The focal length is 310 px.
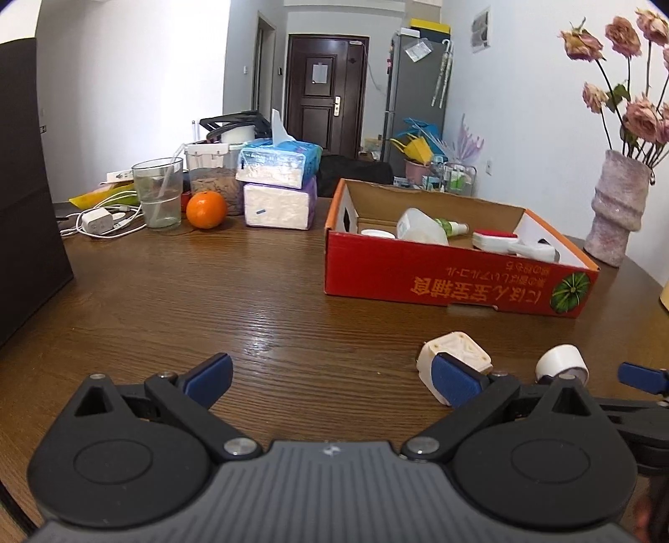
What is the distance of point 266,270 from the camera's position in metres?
0.352

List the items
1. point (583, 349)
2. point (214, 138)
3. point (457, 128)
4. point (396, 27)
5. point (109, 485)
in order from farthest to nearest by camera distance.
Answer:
point (396, 27) > point (457, 128) > point (214, 138) > point (583, 349) > point (109, 485)

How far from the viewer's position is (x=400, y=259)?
0.283 m

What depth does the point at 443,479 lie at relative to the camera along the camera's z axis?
4.8 centimetres

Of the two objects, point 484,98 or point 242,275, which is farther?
point 484,98

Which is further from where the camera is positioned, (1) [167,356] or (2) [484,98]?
(2) [484,98]

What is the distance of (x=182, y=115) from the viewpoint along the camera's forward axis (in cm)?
224.8

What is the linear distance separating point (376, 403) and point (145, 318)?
0.732 ft

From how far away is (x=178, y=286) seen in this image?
0.309 metres

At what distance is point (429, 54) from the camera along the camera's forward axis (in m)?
2.254

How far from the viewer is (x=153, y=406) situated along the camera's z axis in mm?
79

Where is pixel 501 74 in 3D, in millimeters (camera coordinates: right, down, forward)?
(1016, -1234, 1390)

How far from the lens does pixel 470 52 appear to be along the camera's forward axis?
5.883 ft

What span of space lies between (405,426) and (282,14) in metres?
4.789

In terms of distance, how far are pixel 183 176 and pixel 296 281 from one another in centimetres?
32.1

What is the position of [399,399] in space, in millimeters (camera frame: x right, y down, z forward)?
(47, 86, 208)

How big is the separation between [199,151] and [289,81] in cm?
438.2
